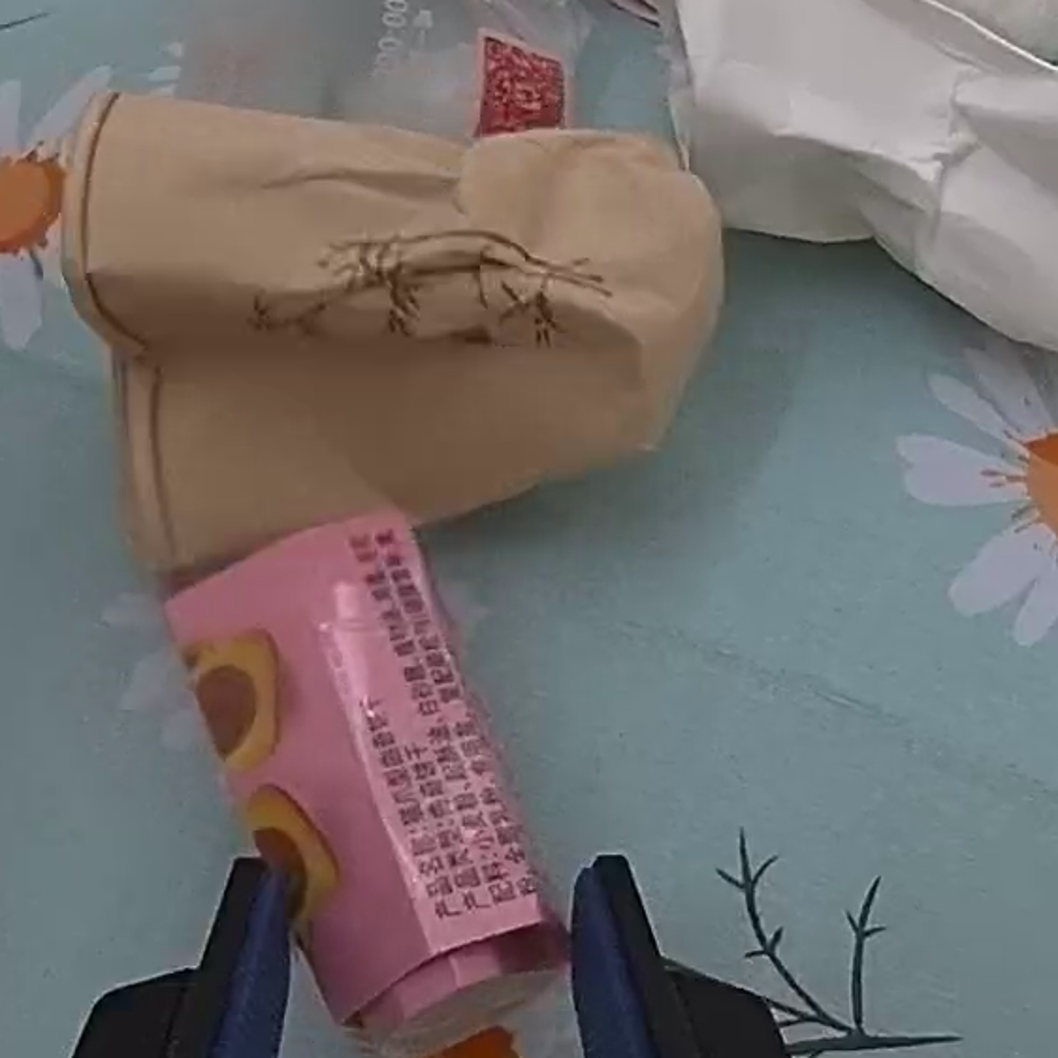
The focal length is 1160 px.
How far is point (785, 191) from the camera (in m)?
0.159
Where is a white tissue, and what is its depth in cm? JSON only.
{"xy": [836, 106], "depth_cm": 14.9}
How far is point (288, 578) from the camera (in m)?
0.138
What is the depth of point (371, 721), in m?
0.129
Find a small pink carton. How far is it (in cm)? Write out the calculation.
Location: (336, 701)
Endpoints: (242, 822), (487, 728)
Apparent size = √((487 − 242)² + (822 − 728)²) = 262 px
Physical size ≈ 3.0 cm
Depth = focal length × physical size ÷ apparent size = 1160 × 3.0 ÷ 262 = 13.3 cm
